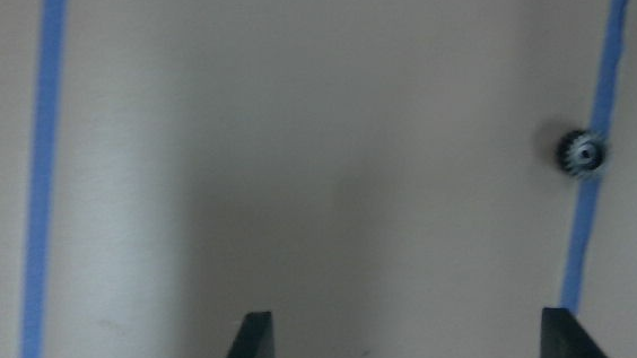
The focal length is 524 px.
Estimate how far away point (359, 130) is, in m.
0.24
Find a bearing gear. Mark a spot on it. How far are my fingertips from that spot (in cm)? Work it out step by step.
Where the fingertips would meet: pixel (405, 328), depth ≈ 16.0 cm
Bearing gear: pixel (582, 151), depth ≈ 24.5 cm
Ahead = object depth − fingertip depth = 24.5 − 16.0 = 8.5 cm
Right of the fingertips ≈ 8.9 cm
Down from the fingertips ≈ -5.2 cm
Straight-line distance = √(ahead² + right² + down²) = √(8.5² + 8.9² + (-5.2)²) = 13.4 cm
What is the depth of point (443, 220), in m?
0.25
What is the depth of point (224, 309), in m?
0.24
